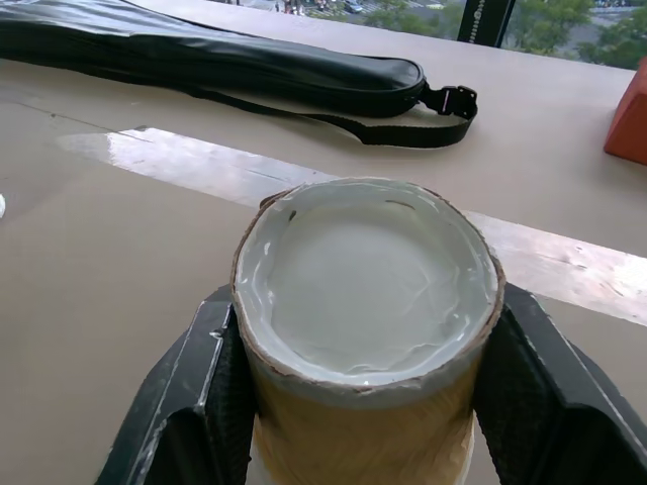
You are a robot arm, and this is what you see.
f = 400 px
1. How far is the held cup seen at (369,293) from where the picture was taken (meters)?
roughly 0.077 meters
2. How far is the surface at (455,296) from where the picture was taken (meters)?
roughly 0.074 meters
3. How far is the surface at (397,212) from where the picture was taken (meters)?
roughly 0.088 meters
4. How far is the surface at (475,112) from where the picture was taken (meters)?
roughly 0.331 meters
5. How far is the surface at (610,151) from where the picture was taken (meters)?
roughly 0.315 meters
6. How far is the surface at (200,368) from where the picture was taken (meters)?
roughly 0.063 meters
